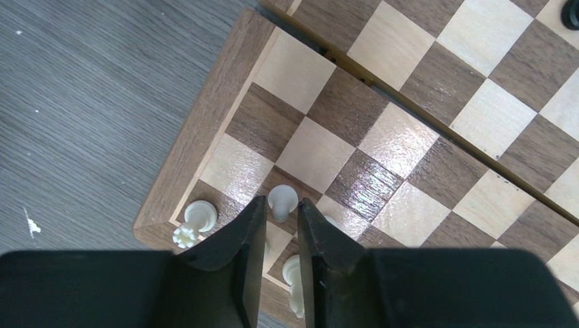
<question>what is distance of point column 385, row 52 to the camera
I need it in millimetres.</question>
<answer>137 mm, roughly.</answer>
<question>What distance is there between point column 385, row 52 and point column 64, row 217, in millimetres?</question>
<answer>228 mm or so.</answer>
<question>Tell me the distance from the viewpoint to point column 64, row 217. I need it in millimetres.</question>
<answer>Maybe 202 mm.</answer>
<question>At what distance from the camera does point column 159, row 149 appear, in millimetres?</question>
<answer>185 mm, roughly.</answer>
<question>I need the actual distance from point column 444, row 126 to point column 159, row 149, not the on-screen one. I need it in millimetres.</question>
<answer>Just about 163 mm.</answer>
<question>depth from camera for point column 465, row 24
I need it in millimetres.</question>
<answer>That's 132 mm.</answer>
<question>Which of the two, point column 444, row 126 or point column 97, row 50, is further from the camera?</question>
<answer>Probably point column 97, row 50.</answer>
<question>Depth estimate for point column 547, row 158, please. I need it in millimetres.</question>
<answer>Maybe 144 mm.</answer>
